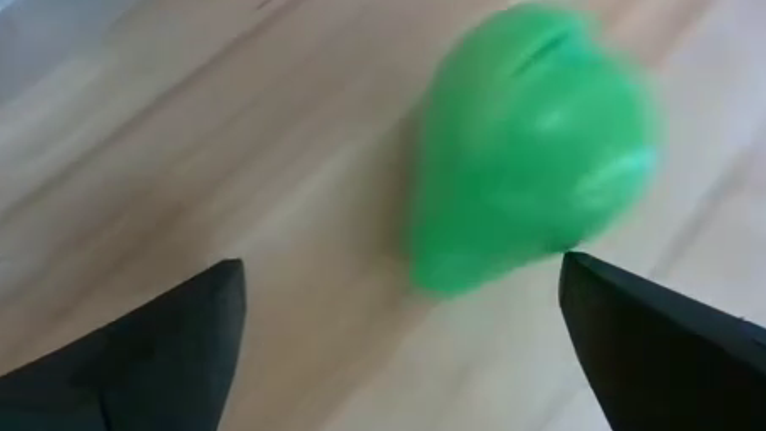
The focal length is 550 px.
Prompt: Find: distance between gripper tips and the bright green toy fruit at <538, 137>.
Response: 3.9 cm.

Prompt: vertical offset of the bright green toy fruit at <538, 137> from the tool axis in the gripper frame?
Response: 2.8 cm up.

